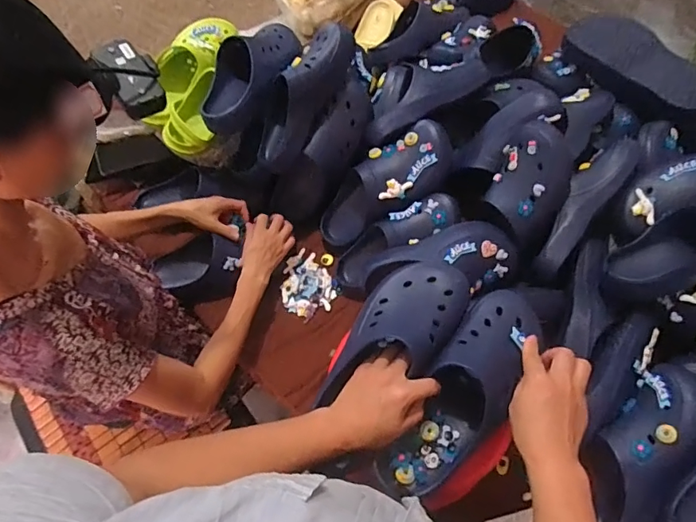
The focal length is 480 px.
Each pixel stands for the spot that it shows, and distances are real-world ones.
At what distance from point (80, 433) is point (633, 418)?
105.6 centimetres

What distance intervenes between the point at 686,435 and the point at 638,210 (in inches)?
14.27

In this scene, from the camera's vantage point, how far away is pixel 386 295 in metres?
0.631

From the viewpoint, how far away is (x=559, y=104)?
869mm

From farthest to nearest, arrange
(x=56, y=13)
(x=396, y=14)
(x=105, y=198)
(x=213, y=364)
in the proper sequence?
(x=56, y=13) → (x=396, y=14) → (x=105, y=198) → (x=213, y=364)

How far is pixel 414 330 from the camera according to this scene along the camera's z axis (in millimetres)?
585

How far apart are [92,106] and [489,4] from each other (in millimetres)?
1139

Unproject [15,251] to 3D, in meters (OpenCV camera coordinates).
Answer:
(-0.383, -0.011, 0.550)

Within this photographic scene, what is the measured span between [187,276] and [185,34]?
51.4 centimetres

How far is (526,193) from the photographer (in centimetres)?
81.7

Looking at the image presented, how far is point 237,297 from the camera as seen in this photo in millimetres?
839

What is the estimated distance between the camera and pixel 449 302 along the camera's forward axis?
0.619 m

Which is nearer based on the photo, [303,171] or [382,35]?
[303,171]

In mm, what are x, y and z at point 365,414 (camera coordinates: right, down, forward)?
(19, 168, 522)

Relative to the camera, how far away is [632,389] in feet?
2.503

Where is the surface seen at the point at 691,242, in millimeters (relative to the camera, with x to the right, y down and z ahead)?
(527, -29, 733)

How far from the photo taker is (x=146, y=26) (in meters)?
1.256

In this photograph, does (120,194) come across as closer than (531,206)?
No

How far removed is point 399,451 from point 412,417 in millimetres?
55

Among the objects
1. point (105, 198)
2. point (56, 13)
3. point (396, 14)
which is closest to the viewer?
point (105, 198)

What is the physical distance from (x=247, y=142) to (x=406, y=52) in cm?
44.1

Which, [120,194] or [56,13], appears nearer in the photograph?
[120,194]

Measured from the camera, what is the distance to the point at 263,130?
909mm
